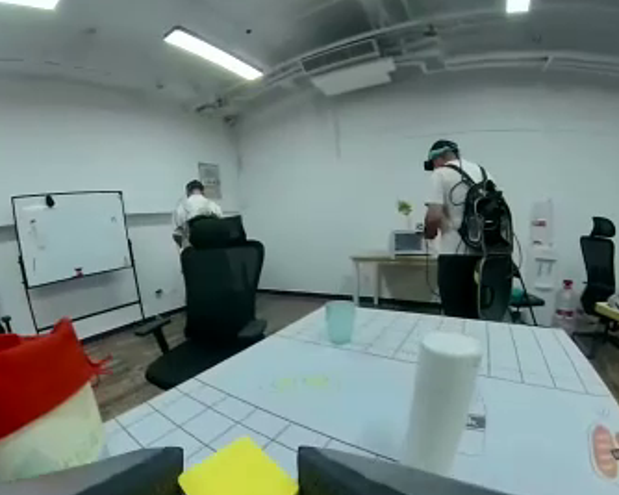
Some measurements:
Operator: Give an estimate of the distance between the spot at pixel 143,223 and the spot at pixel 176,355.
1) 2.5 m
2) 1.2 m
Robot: 1
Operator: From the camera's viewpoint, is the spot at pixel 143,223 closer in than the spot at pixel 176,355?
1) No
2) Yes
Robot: 1
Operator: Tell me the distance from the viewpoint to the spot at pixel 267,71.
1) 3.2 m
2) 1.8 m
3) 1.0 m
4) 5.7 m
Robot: 1
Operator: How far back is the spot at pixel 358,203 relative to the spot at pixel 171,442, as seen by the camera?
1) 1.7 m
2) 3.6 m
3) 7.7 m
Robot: 2
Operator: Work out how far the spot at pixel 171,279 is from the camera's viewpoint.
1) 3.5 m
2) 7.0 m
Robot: 1
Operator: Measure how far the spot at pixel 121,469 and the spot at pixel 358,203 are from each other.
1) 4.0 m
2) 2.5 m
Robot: 1
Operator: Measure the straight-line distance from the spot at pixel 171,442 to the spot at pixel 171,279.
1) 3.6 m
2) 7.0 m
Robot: 1
